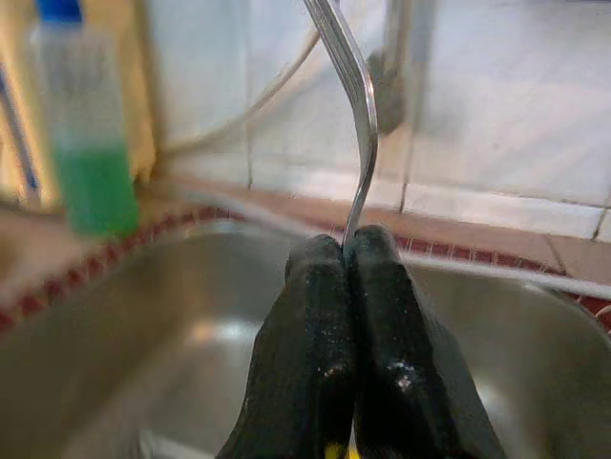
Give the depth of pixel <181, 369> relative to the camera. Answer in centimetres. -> 39.9 centimetres
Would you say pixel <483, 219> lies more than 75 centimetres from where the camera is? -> no
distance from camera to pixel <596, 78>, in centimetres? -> 33.5 centimetres
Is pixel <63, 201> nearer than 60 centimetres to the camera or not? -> yes
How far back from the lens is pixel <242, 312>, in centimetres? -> 43.7 centimetres
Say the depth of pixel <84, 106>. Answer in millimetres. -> 298 millimetres
